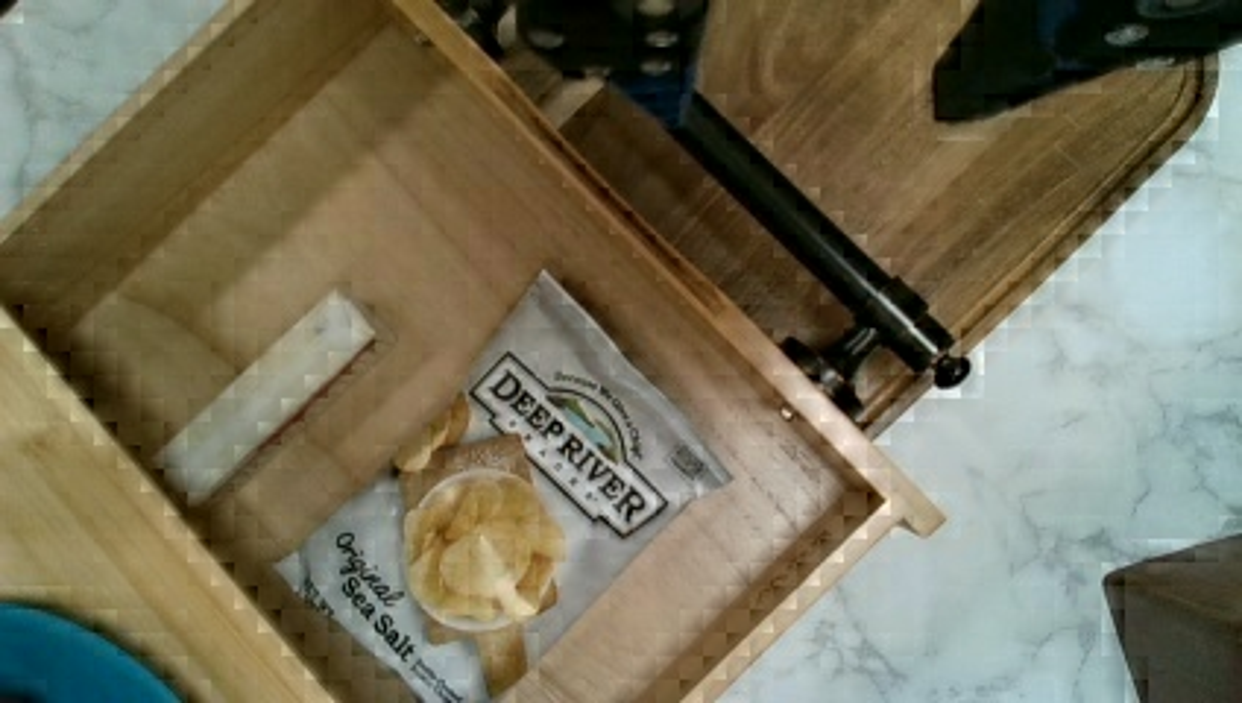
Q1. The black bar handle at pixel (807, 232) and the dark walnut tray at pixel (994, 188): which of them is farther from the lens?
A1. The dark walnut tray

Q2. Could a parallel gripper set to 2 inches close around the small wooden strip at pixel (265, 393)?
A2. Yes

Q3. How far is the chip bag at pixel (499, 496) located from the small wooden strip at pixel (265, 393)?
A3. 4.8 inches

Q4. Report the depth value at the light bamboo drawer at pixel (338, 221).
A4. 18.3 inches

